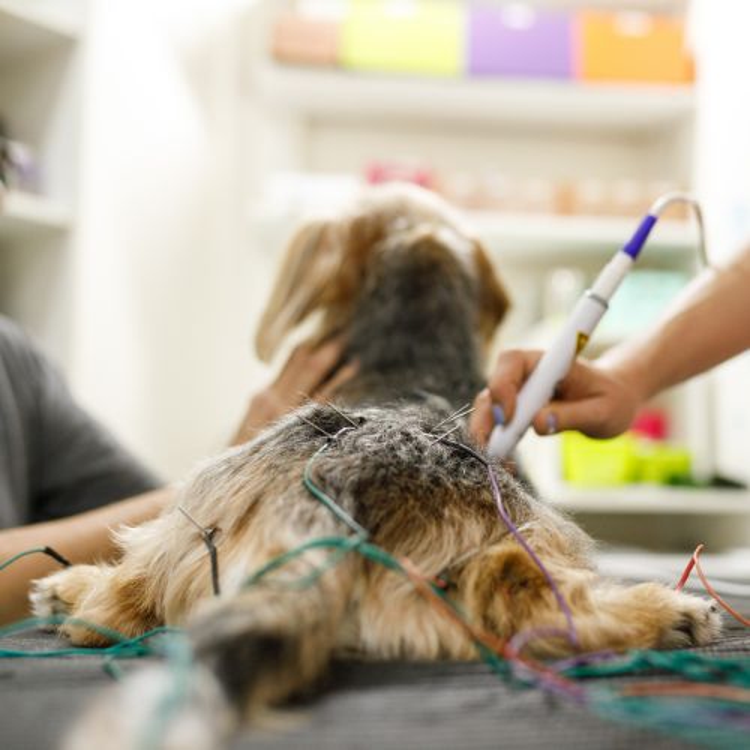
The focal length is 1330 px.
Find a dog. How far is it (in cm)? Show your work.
Pixel: (368, 486)
Endpoints: (110, 732), (506, 294)
Span in pixels = sqrt((506 - 110)^2 + (732 - 294)^2) = 590 px
True span ≈ 40.2 cm
Depth = focal length * true span / span in pixels = 1330 * 40.2 / 590 = 90.6 cm
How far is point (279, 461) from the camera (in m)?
0.924
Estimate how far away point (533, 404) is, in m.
1.133
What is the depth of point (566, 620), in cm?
84.8
